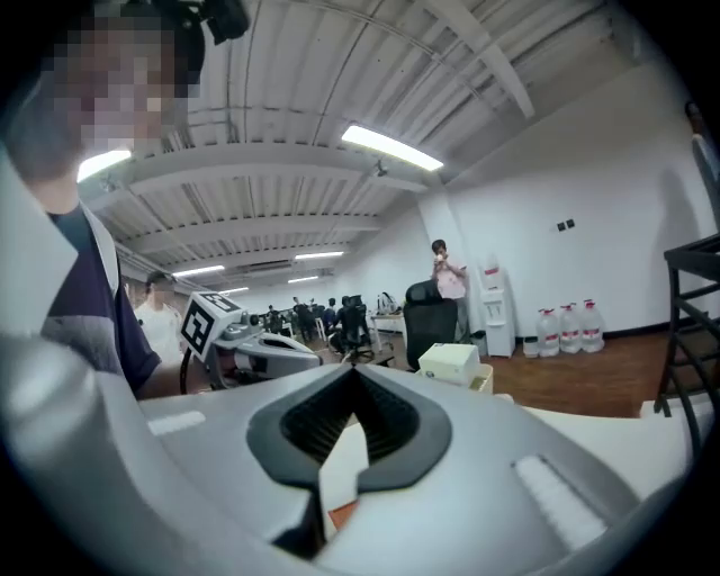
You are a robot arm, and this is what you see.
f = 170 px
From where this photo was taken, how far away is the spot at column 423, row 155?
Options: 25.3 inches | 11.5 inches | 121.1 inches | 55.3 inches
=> 55.3 inches
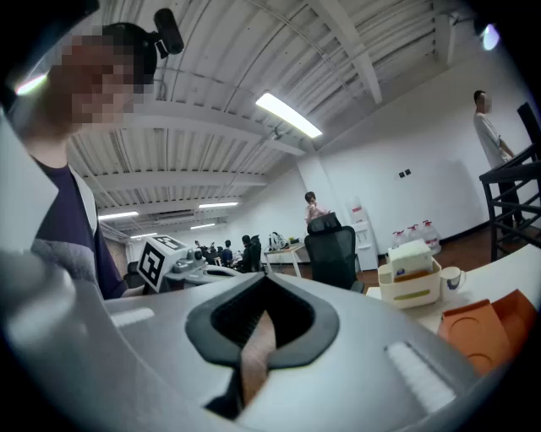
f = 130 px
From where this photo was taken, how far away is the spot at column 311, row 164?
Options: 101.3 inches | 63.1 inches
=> 101.3 inches
